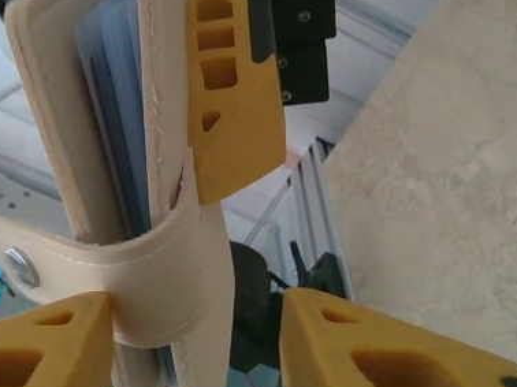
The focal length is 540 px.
Please check if the fingers are aligned to the beige wallet within 2 cm. yes
